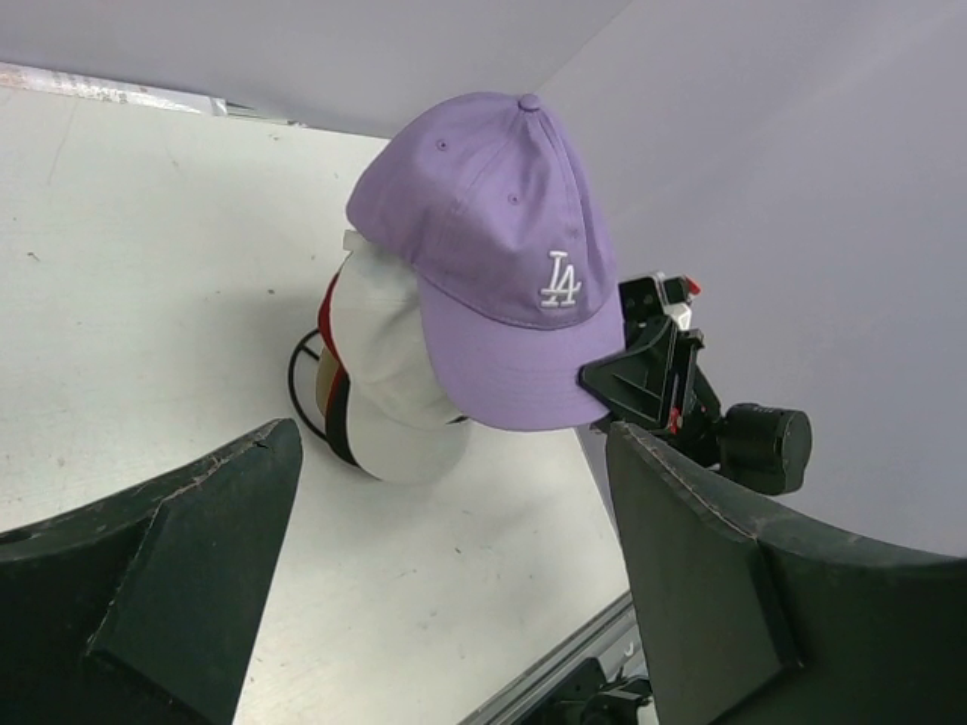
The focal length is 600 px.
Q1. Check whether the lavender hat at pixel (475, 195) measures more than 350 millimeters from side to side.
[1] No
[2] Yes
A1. 1

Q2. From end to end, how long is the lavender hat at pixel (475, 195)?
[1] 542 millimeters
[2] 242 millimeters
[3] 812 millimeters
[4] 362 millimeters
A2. 2

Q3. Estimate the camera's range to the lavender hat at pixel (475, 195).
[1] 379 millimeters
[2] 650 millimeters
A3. 1

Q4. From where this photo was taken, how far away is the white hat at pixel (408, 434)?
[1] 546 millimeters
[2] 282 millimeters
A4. 1

